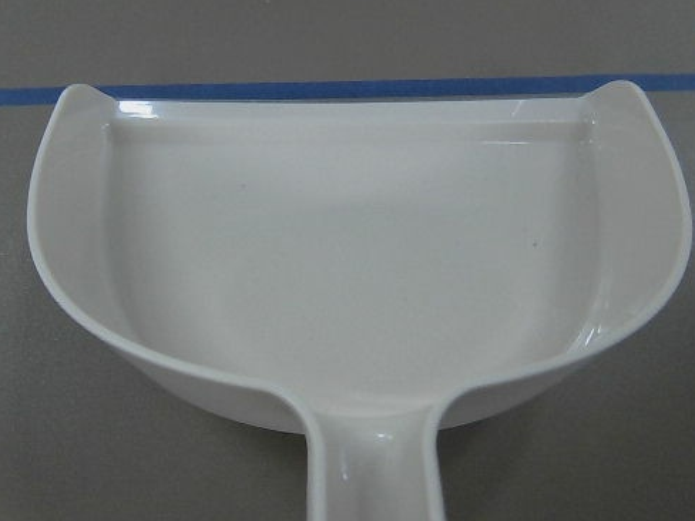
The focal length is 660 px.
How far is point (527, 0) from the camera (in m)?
0.351
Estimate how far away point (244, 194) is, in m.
0.281
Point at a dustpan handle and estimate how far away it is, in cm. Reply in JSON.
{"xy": [376, 513], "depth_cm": 15.0}
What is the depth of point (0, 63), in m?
0.327
